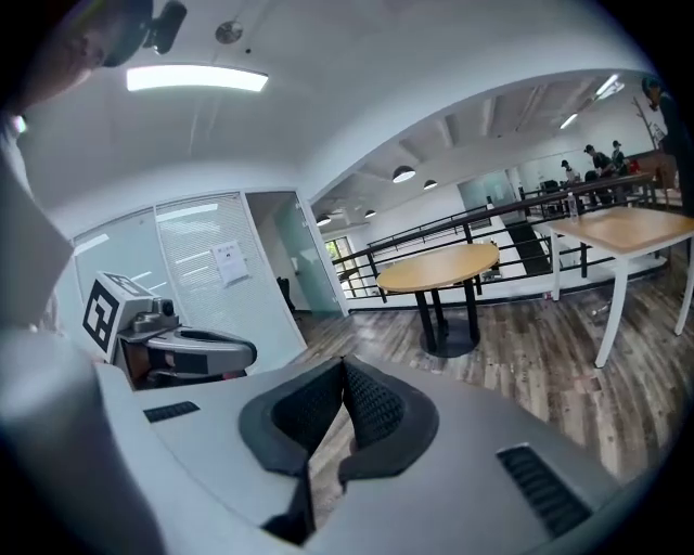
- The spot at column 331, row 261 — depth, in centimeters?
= 284.7
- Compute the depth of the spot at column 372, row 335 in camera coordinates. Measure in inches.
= 76.2
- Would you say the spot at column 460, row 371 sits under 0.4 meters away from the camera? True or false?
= false
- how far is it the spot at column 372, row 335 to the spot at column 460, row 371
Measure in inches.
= 43.6
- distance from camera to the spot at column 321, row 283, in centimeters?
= 296.4
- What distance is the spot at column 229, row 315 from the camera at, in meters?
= 1.615
